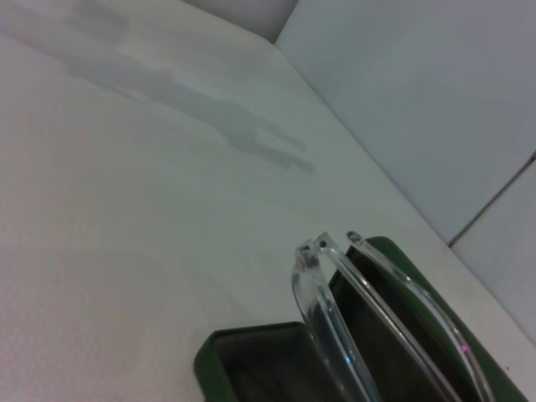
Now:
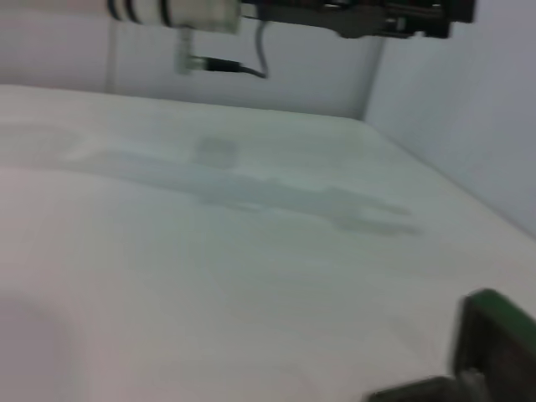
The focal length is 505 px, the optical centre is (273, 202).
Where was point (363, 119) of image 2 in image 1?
[275, 43]
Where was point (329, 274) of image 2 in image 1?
[211, 192]
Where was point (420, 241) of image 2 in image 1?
[311, 181]
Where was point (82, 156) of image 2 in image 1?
out of view
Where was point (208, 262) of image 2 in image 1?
[63, 144]
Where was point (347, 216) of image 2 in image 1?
[242, 137]
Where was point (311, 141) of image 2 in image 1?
[216, 47]
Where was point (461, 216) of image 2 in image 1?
[353, 166]
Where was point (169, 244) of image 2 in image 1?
[13, 109]
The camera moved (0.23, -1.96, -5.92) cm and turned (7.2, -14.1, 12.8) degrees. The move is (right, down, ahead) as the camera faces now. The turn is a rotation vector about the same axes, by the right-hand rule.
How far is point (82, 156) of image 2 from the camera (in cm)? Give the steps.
Match in image 1: out of view, so can't triangulate
Depth: about 46.6 cm
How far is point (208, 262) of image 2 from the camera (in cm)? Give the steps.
Match in image 1: (63, 144)
Lens distortion: small
With the camera's turn undone = (63, 144) rotated by (-7.2, 14.1, -12.8) degrees = (197, 241)
Disparity in y = 241 - 262 = -21 px
Pixels from centre = 241 - 202 = 39 px
Depth = (focal length * move down - pixels from centre * move ahead) / disparity = (505 * (-1.96) - 39 * (-5.92)) / (-21) = (-989.8 - (-230.88)) / (-21) = -758.92 / (-21) = 36.1 cm
